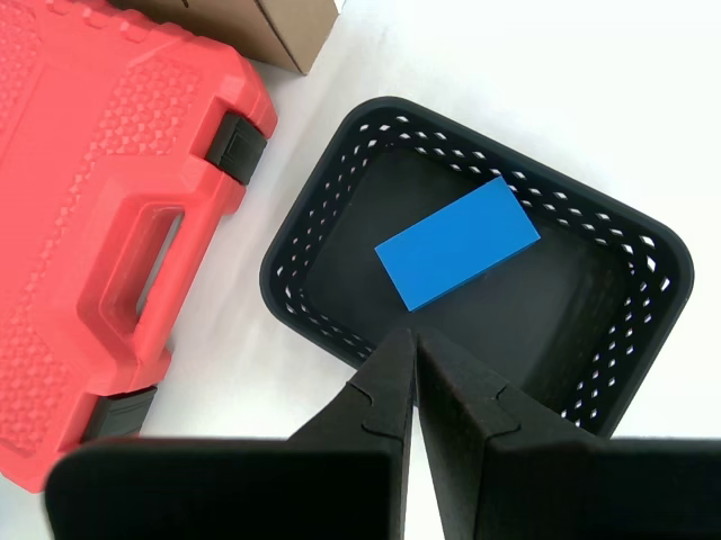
Question: distance from camera to the surface at x=65, y=120? In inches, please. Tell me briefly.
Answer: 10.3 inches or so.

Question: How far does the camera sit from the surface at x=443, y=315? In inches, please. Tell me briefly.
Answer: Somewhere near 11.0 inches.

Question: What's the z-distance of the surface at x=687, y=110 from the camera? In inches, please. Tell me briefly.
Answer: Around 10.8 inches.

Question: Which has the larger depth value, the surface at x=557, y=289 or the surface at x=646, y=263? Answer in a sentence.
Answer: The surface at x=557, y=289 is deeper.

Question: If I drew a straight line from the surface at x=687, y=110 to the surface at x=443, y=315, how long would it be? In inches, please. Tell me briefly.
Answer: Roughly 8.0 inches.

Question: Depth to the surface at x=434, y=21, please. In inches, please. Tell me briefly.
Answer: 11.9 inches from the camera.

